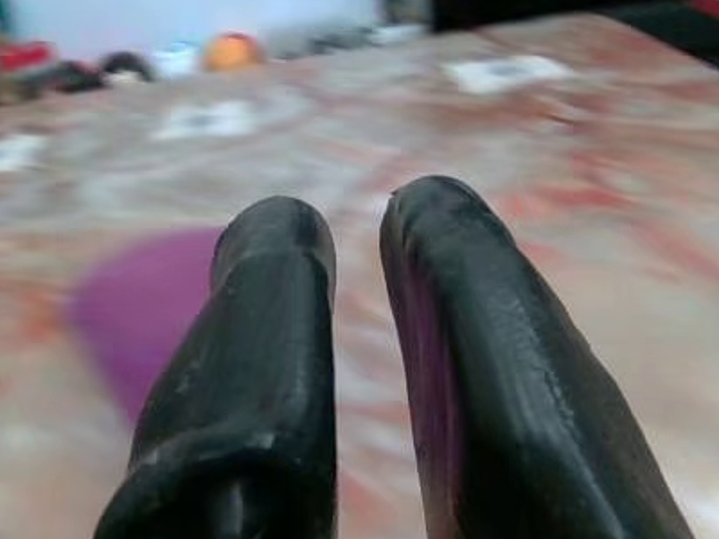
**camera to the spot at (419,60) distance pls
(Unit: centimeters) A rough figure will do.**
85 cm

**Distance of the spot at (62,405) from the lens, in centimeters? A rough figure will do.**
32 cm

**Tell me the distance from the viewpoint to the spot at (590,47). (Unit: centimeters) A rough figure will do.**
81 cm

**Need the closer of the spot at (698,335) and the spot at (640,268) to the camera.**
the spot at (698,335)

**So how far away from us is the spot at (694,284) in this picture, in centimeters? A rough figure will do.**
35 cm

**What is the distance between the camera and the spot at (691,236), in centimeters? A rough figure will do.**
39 cm

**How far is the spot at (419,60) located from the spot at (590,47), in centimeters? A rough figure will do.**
19 cm

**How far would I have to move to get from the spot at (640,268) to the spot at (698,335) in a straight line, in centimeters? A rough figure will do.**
6 cm

